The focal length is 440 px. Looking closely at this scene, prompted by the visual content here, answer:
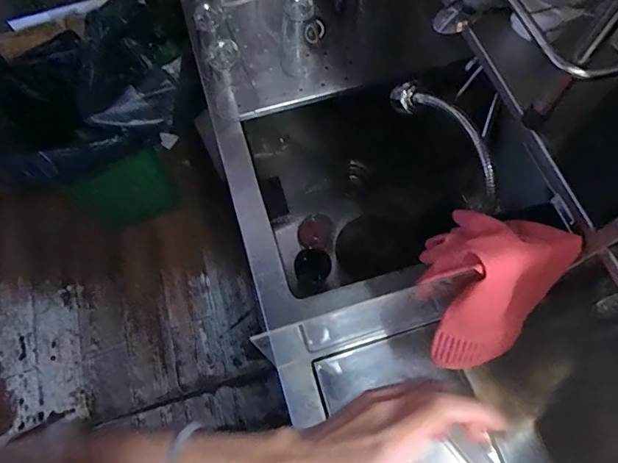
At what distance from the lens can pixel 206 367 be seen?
1.44 meters

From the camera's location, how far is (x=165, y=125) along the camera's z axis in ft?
3.97

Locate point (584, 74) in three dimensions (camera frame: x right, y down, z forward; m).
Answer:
(0.240, -0.137, 0.383)

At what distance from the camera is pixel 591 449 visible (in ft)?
1.93

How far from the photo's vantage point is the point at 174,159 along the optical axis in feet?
5.79

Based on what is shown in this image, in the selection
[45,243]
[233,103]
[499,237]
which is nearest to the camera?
[499,237]

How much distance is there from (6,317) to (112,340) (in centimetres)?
37.8

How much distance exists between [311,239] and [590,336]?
56.7 cm

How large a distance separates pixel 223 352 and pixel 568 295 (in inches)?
42.55

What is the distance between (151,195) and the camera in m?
1.75

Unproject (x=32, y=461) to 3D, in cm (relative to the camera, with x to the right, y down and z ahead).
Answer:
(-21.6, 18.1, 34.4)

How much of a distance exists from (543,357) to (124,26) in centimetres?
135.4

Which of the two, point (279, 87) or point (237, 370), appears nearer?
point (279, 87)

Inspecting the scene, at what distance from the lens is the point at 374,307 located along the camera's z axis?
27.39 inches

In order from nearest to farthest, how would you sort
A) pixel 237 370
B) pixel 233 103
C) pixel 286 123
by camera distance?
pixel 233 103
pixel 286 123
pixel 237 370

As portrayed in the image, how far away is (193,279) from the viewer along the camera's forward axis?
1576 millimetres

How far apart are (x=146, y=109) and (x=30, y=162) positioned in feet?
1.10

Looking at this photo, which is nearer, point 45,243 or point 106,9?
point 106,9

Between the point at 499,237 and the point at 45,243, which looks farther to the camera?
the point at 45,243

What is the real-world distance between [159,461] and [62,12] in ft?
4.55

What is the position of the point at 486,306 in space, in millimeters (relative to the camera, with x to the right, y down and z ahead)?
(180, 76, 446)

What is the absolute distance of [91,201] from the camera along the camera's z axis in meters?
1.71

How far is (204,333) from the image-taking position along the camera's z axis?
1.50 meters
